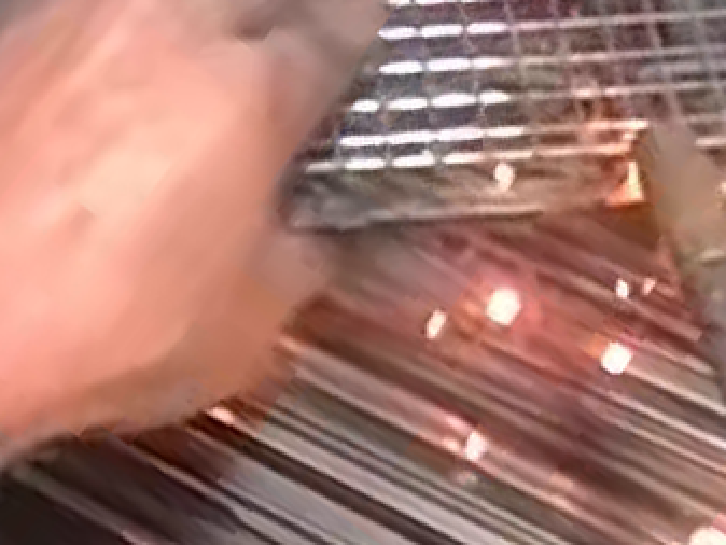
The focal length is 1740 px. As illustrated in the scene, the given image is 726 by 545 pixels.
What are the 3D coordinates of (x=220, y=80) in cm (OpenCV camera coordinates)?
(-3.0, -4.1, 36.9)

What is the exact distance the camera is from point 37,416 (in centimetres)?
34.2

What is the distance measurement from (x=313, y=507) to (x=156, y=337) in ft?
0.554

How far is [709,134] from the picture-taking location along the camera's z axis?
45.9cm

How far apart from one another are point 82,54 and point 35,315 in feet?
0.197

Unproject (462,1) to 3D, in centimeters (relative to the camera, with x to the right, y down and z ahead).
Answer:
(2.8, -7.7, 48.7)

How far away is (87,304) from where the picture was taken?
0.348m

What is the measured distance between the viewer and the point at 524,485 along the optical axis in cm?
52.0

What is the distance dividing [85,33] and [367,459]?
196 mm

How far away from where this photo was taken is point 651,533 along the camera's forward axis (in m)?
0.507

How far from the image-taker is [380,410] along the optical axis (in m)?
0.532

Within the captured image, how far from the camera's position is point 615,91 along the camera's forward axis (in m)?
0.475

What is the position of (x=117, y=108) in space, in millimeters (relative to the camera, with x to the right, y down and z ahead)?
(-50, -34, 359)

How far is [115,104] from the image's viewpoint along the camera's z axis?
360mm

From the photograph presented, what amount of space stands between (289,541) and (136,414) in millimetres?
151

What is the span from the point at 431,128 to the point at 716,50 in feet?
0.282

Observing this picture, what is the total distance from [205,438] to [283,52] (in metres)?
0.172

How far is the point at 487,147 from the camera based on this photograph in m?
0.453
